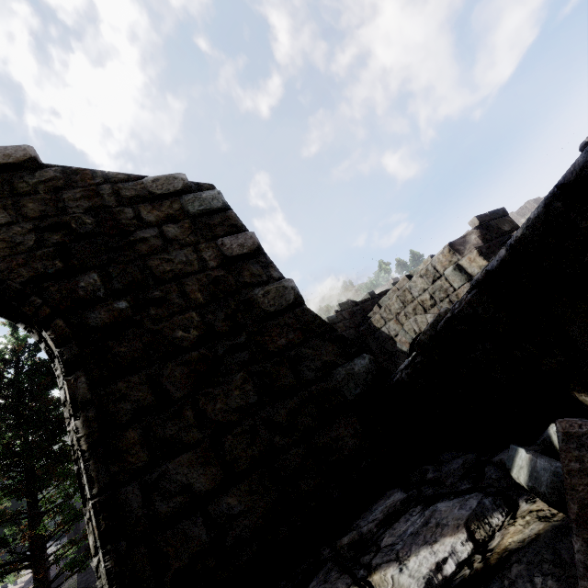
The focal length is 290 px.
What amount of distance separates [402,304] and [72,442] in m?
8.45

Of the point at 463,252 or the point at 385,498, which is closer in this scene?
the point at 385,498

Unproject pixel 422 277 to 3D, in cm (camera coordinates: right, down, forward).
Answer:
(356, -47, 817)

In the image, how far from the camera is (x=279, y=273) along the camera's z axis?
415 centimetres

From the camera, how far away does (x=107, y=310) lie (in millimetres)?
3338

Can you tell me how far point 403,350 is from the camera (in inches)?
379

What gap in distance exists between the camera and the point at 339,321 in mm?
11383

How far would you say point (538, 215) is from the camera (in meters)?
1.30

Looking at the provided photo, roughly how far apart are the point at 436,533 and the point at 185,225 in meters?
4.20

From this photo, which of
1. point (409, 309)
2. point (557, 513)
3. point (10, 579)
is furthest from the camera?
point (10, 579)

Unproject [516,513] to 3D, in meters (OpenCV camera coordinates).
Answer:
(1.21, 1.19, 1.60)

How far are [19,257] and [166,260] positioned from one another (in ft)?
5.19

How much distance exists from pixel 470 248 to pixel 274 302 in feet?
17.9

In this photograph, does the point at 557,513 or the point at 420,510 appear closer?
the point at 557,513

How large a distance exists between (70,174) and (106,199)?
27.2 inches

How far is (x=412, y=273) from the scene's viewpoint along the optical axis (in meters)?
8.63

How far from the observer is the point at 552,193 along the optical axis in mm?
1225

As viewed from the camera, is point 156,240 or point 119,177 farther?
point 119,177

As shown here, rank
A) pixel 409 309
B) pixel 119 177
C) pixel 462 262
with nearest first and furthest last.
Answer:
pixel 119 177, pixel 462 262, pixel 409 309

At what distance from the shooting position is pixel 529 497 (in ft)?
5.43

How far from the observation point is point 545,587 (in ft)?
3.69

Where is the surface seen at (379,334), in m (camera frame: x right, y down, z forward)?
(3.09, 1.47, 10.58)

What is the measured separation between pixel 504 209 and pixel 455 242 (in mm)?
1918
